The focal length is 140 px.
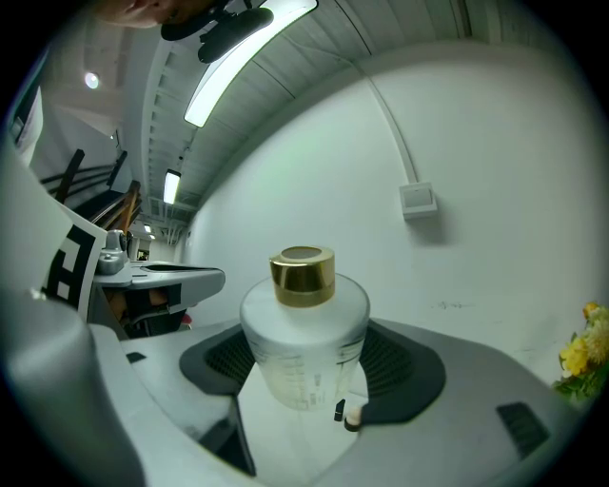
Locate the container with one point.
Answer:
(304, 334)

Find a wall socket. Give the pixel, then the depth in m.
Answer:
[419, 201], 0.301 m

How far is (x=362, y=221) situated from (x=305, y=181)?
33.9cm

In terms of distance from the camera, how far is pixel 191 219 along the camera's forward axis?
9.088 feet

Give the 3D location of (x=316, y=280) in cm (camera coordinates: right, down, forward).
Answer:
(0.4, 1.7, 6.6)

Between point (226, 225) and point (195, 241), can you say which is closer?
point (226, 225)

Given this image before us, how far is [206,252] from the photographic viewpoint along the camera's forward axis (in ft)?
4.787

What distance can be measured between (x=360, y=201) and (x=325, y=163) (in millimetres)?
258

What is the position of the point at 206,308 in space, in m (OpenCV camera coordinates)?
(-1.025, 0.660, 1.220)

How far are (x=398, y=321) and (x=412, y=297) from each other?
74mm

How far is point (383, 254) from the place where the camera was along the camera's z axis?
0.379 meters

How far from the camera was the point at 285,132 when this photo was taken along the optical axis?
844 millimetres

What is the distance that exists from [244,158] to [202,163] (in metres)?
0.989

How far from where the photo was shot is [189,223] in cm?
290.5

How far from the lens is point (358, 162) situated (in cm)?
47.5

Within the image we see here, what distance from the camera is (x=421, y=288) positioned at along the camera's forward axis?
30.2cm

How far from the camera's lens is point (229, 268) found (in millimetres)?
963

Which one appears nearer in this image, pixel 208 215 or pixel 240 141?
pixel 240 141

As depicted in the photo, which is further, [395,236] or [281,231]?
[281,231]
